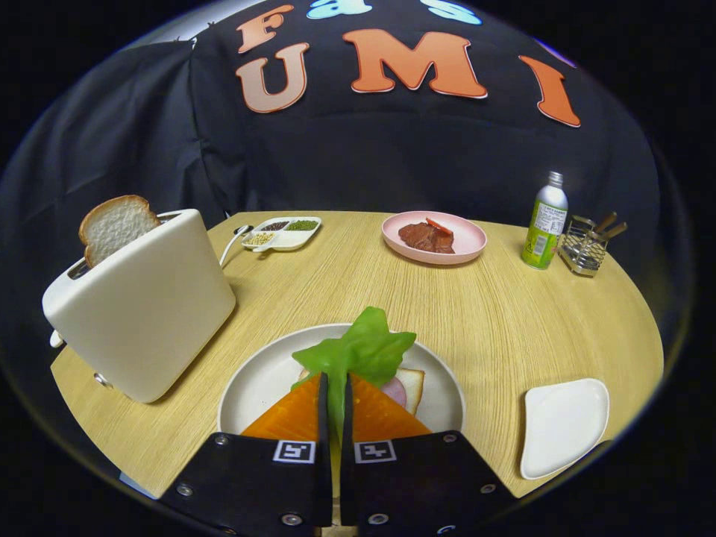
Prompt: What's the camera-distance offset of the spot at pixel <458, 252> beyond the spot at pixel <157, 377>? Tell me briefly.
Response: My estimate is 28.7 centimetres.

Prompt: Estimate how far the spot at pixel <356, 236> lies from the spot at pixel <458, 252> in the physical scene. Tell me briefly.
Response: roughly 22.1 centimetres

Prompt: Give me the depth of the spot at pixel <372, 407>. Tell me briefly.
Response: Somewhere near 9.7 centimetres.

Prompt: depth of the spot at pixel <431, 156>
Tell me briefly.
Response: 60.2 centimetres.

